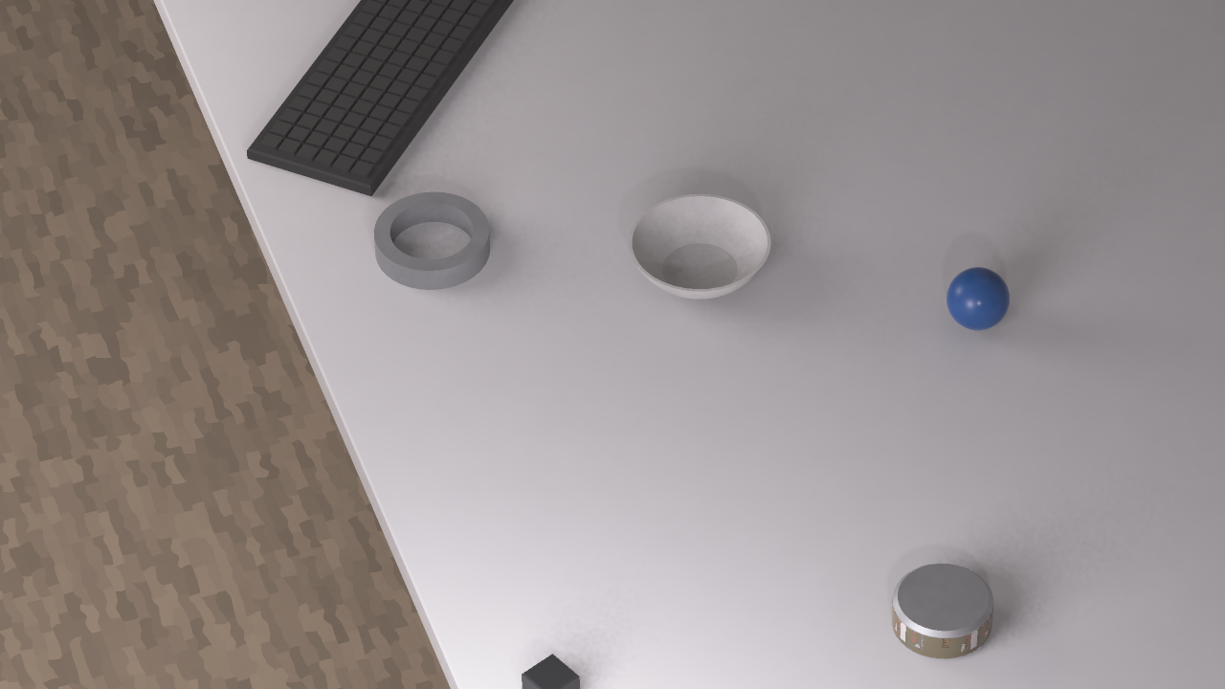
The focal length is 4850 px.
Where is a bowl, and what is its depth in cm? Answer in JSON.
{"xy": [700, 245], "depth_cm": 443.7}
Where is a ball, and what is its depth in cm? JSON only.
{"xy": [978, 299], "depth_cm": 431.8}
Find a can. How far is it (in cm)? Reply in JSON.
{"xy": [942, 611], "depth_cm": 406.9}
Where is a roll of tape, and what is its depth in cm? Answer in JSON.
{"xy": [432, 269], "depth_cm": 439.1}
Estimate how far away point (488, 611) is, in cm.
412.4
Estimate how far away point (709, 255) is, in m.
4.428
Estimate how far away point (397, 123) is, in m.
4.543
